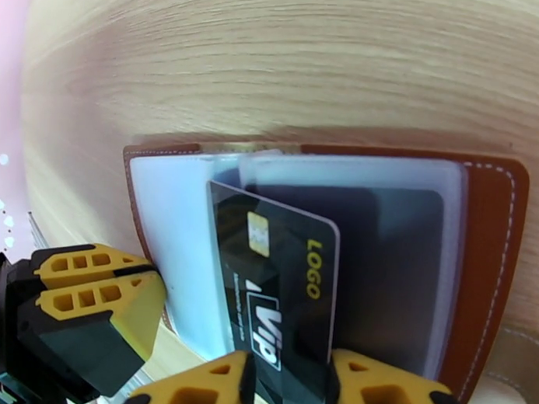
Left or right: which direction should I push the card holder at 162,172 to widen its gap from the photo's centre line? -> left
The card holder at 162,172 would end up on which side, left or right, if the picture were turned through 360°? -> left
